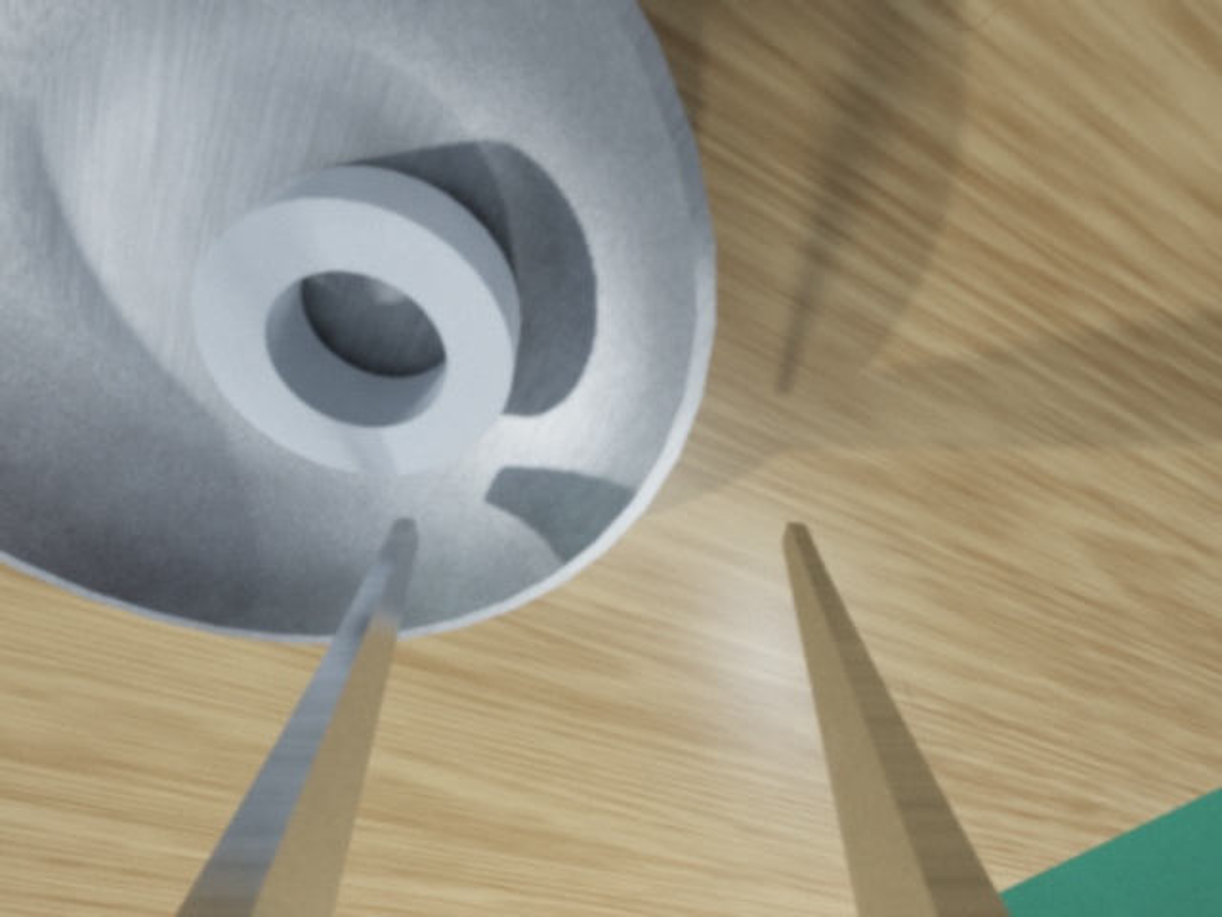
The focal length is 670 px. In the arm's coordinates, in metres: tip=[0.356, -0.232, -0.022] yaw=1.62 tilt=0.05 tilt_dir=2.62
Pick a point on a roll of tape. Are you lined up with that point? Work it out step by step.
Roll of tape: at (312, 379)
Going straight down, the gripper lands at: (599, 456)
Gap right in the picture ≈ -0.056 m
Gap up in the picture ≈ 0.033 m
Picture right, in the arm's axes = (cos(yaw), sin(yaw)) = (cos(1.62), sin(1.62)) = (-0.049, 0.999)
Picture up, in the arm's axes = (-sin(yaw), cos(yaw)) = (-0.999, -0.049)
Move = gap right * picture right + gap up * picture up = -0.056 * (-0.049, 0.999) + 0.033 * (-0.999, -0.049) = (-0.030, -0.058) m
Goal = tip + move = (0.356, -0.232) + (-0.030, -0.058) = (0.326, -0.290) m
Distance to move = sqrt((-0.030)^2 + (-0.058)^2) = 0.065 m
Lined up (within 0.02 m)? 0.065 >= 0.02, so no
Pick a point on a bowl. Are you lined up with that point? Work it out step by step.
Bowl: at (254, 115)
Going straight down, the gripper lands at: (599, 456)
Gap right in the picture ≈ -0.059 m
Gap up in the picture ≈ 0.077 m
Picture right, in the arm's axes = (cos(yaw), sin(yaw)) = (cos(1.62), sin(1.62)) = (-0.049, 0.999)
Picture up, in the arm's axes = (-sin(yaw), cos(yaw)) = (-0.999, -0.049)
Move = gap right * picture right + gap up * picture up = -0.059 * (-0.049, 0.999) + 0.077 * (-0.999, -0.049) = (-0.074, -0.063) m
Goal = tip + move = (0.356, -0.232) + (-0.074, -0.063) = (0.282, -0.295) m
Distance to move = sqrt((-0.074)^2 + (-0.063)^2) = 0.097 m
Lined up (within 0.02 m)? 0.097 >= 0.02, so no
